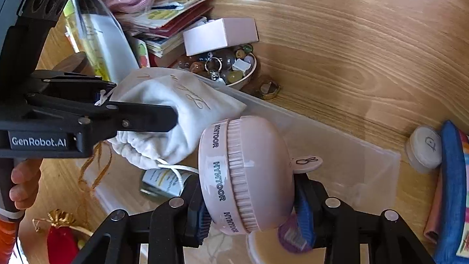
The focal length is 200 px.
Is the round cream tin at (281, 257) nearer the camera than the round pink HYNTOOR case at (246, 176), or is it the reverse?
the round pink HYNTOOR case
how far the round pink HYNTOOR case at (246, 176) from the small bottle at (161, 182)
Round it.
0.12 m
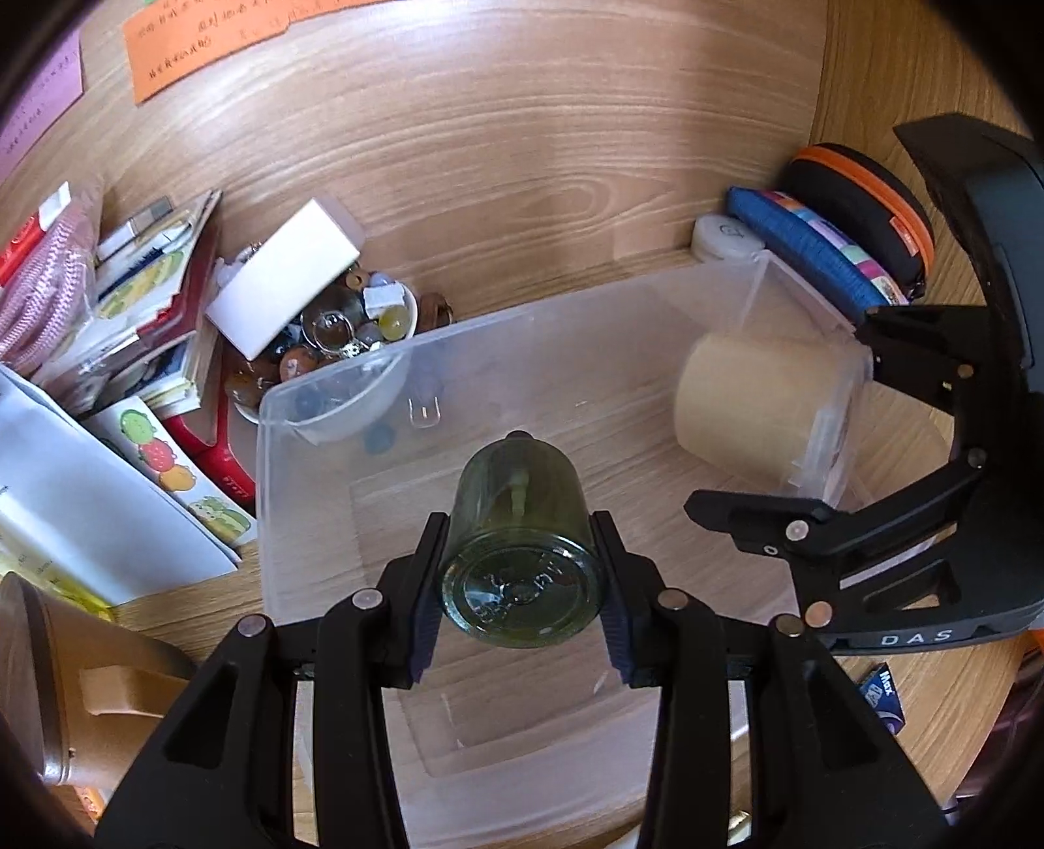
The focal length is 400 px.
Is the green bottle at (519, 523) nearer the camera than the wooden desk at (522, 164), or is it the reverse?
the green bottle
how far the green bottle at (519, 523) from the wooden desk at (522, 164)
Round it.
0.22 m
